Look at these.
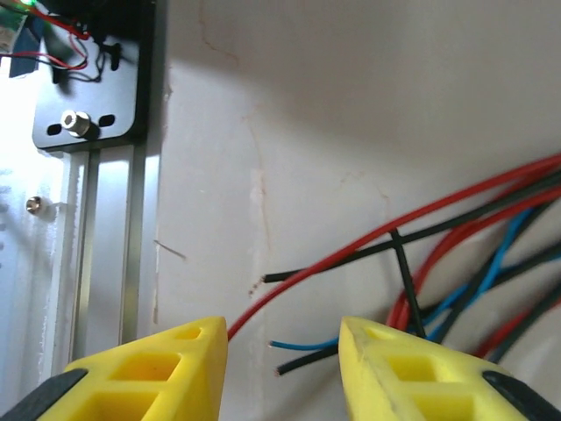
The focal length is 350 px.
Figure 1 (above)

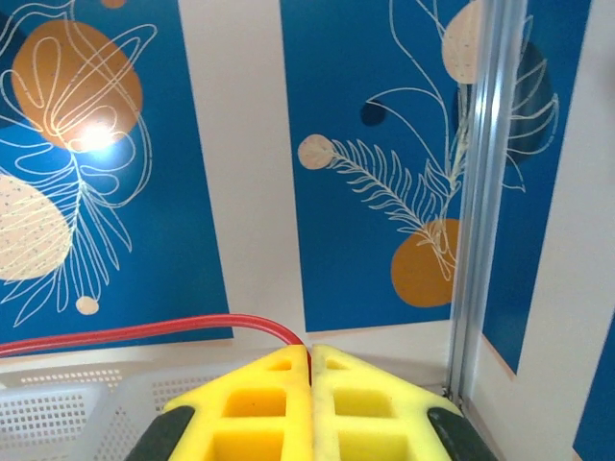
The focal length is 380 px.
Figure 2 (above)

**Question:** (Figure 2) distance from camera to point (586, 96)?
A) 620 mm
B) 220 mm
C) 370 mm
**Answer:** C

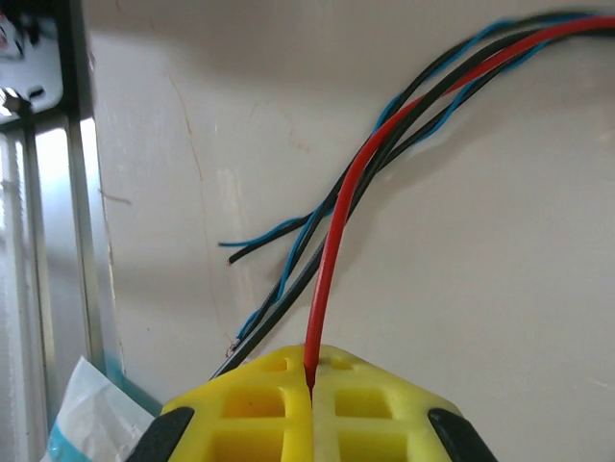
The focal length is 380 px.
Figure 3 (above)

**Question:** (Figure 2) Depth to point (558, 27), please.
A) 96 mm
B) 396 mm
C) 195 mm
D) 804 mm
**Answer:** B

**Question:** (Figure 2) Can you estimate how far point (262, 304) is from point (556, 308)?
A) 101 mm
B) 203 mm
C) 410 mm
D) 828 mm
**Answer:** C

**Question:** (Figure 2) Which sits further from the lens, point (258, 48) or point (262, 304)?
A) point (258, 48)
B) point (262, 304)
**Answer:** B

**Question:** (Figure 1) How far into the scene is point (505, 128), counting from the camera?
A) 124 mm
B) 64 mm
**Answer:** A

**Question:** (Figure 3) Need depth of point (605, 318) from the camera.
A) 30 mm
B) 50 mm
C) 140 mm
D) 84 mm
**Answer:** C

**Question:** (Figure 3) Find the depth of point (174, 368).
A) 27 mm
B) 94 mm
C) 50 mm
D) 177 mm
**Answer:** D

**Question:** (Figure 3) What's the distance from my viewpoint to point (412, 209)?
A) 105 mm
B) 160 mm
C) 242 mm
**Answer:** B

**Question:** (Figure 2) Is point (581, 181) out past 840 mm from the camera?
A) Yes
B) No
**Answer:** B

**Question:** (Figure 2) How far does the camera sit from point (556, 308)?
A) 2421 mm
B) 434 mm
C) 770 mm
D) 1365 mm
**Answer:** B

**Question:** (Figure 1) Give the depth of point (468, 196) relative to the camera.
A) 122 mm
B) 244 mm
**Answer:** A

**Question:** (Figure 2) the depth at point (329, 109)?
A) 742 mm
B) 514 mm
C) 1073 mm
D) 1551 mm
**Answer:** B

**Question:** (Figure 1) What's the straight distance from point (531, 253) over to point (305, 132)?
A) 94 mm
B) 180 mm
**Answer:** A

